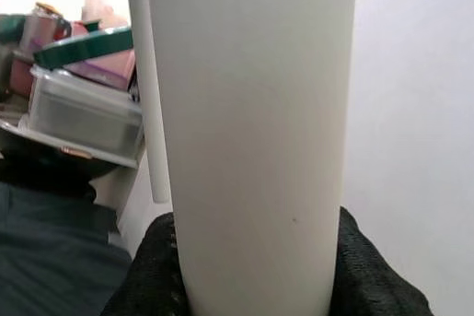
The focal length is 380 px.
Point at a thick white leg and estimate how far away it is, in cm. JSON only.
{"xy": [252, 175], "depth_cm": 5.6}
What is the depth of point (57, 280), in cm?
46.2
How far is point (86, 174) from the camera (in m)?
0.843
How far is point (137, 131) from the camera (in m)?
0.812
